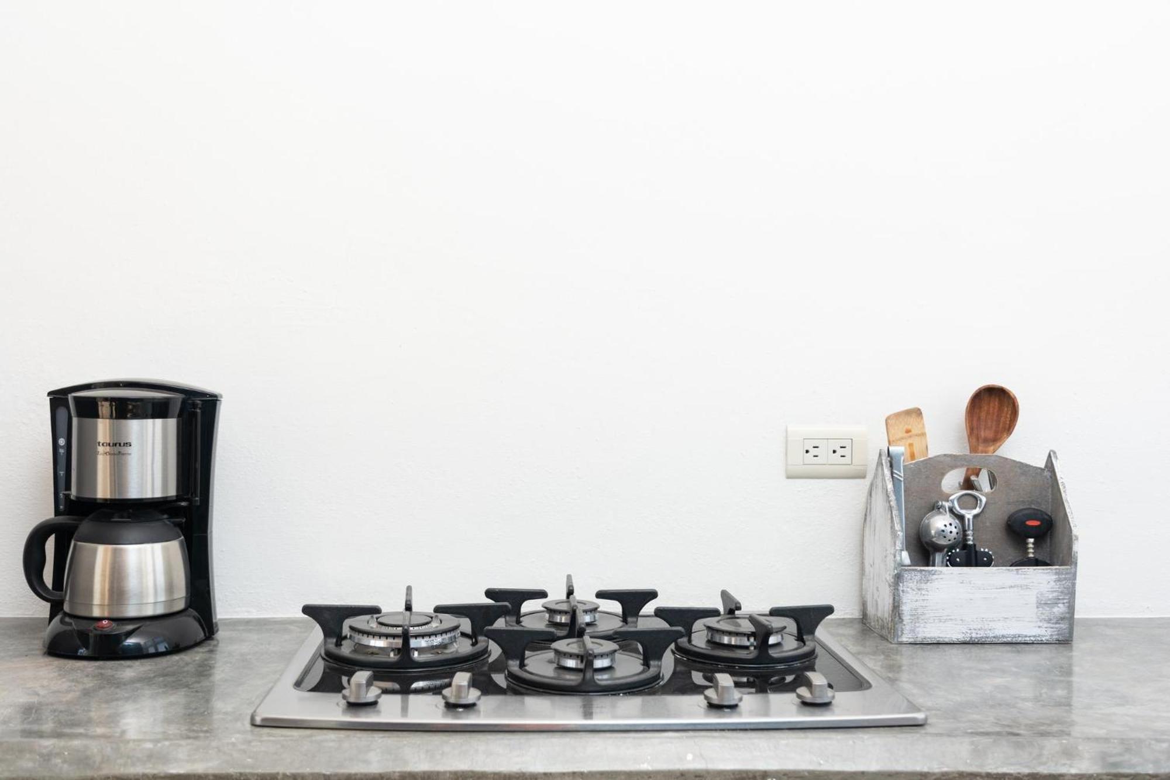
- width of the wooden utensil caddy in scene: 0.26 m.
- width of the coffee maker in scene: 0.20 m.
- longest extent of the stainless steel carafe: 0.20 m.
